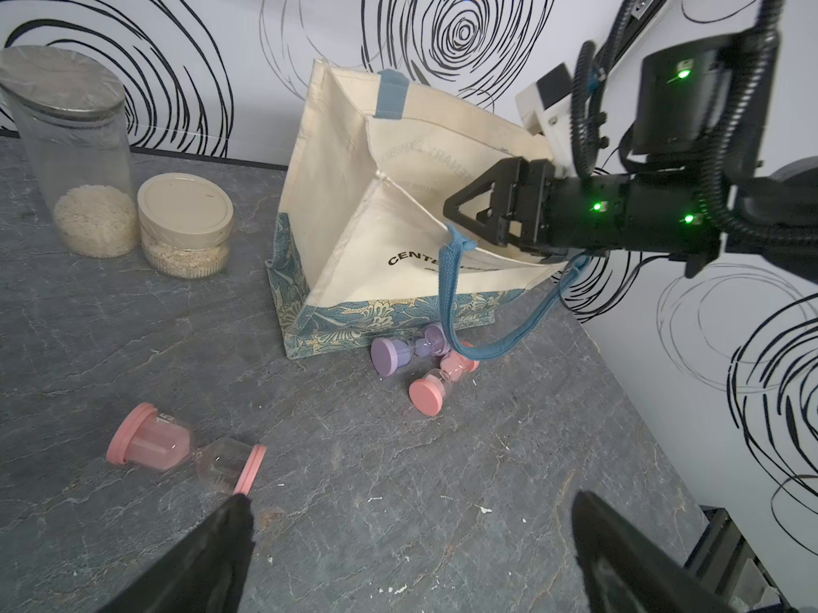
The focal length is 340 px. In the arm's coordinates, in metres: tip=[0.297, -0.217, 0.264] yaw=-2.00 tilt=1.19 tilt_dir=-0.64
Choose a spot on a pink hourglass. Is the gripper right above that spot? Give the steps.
Pink hourglass: at (182, 455)
Going straight down, the gripper lands at: (261, 566)
Error right in the picture ≈ -0.080 m
Error up in the picture ≈ 0.065 m
Picture right, in the arm's axes = (cos(yaw), sin(yaw)) = (cos(-2.00), sin(-2.00)) = (-0.416, -0.909)
Picture up, in the arm's axes = (-sin(yaw), cos(yaw)) = (0.909, -0.416)
Move = error right * picture right + error up * picture up = -0.080 * (-0.416, -0.909) + 0.065 * (0.909, -0.416) = (0.092, 0.046) m
Target = tip + move = (0.297, -0.217) + (0.092, 0.046) = (0.389, -0.171) m
Length of the move = sqrt(0.092^2 + 0.046^2) = 0.103 m
Lined up (within 0.02 m)? 0.103 >= 0.02, so no
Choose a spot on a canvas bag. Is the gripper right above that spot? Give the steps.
Canvas bag: at (348, 254)
Going straight down, the gripper lands at: (261, 566)
Error right in the picture ≈ -0.004 m
Error up in the picture ≈ 0.187 m
Picture right, in the arm's axes = (cos(yaw), sin(yaw)) = (cos(-2.00), sin(-2.00)) = (-0.416, -0.909)
Picture up, in the arm's axes = (-sin(yaw), cos(yaw)) = (0.909, -0.416)
Move = error right * picture right + error up * picture up = -0.004 * (-0.416, -0.909) + 0.187 * (0.909, -0.416) = (0.172, -0.074) m
Target = tip + move = (0.297, -0.217) + (0.172, -0.074) = (0.469, -0.291) m
Length of the move = sqrt(0.172^2 + (-0.074)^2) = 0.187 m
Lined up (within 0.02 m)? 0.187 >= 0.02, so no
